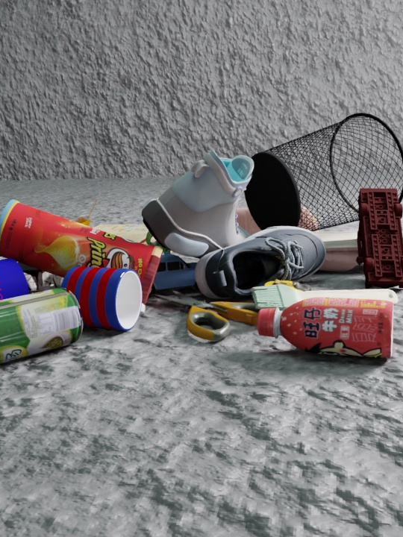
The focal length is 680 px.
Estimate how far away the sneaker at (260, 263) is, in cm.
96.6
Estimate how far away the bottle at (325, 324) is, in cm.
71.8
